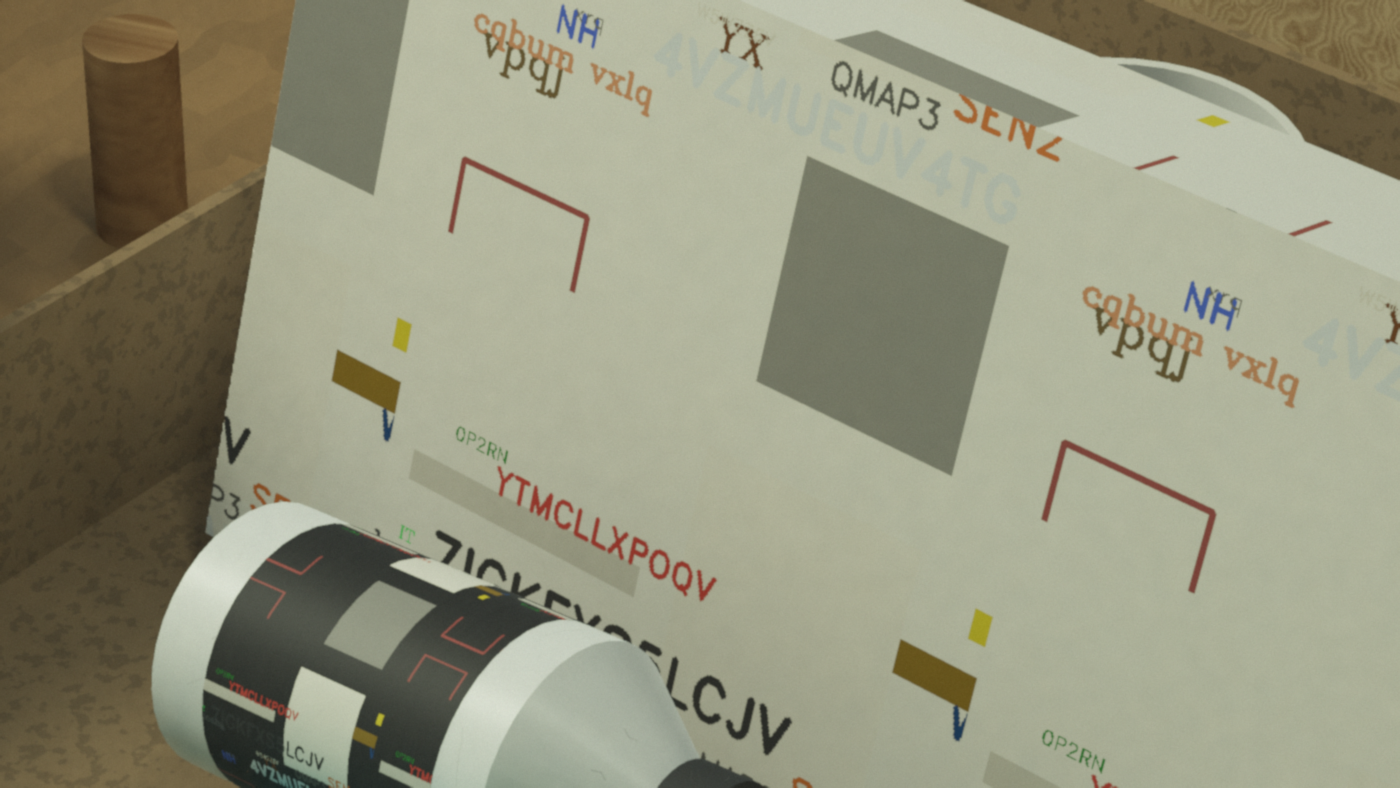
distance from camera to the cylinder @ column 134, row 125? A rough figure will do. 109 cm.
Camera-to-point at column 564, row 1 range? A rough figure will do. 88 cm.
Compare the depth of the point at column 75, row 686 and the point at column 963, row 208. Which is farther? The point at column 75, row 686.
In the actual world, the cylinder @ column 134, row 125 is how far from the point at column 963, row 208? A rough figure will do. 34 cm.
